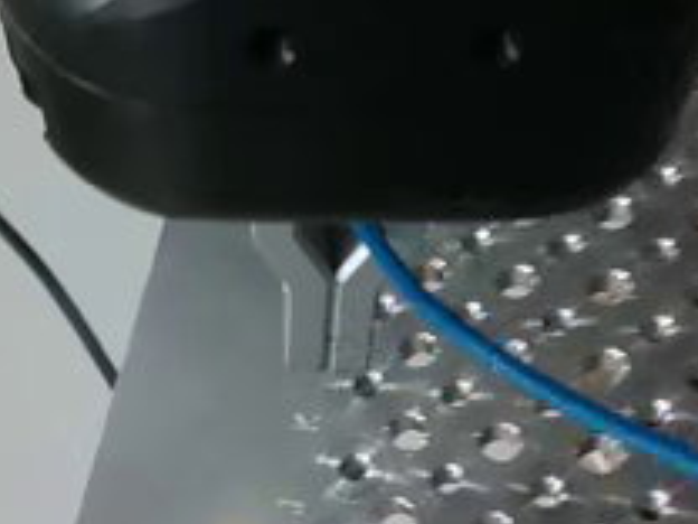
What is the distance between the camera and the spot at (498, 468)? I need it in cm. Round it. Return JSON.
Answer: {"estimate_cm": 22}
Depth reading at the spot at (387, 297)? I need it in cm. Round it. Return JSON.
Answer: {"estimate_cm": 25}
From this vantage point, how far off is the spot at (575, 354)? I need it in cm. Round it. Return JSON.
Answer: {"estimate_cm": 23}
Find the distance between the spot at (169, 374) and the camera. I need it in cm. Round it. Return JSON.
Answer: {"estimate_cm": 24}
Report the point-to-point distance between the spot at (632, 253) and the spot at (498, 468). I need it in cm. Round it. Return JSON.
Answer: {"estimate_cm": 6}
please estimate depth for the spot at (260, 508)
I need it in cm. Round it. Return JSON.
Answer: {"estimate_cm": 22}
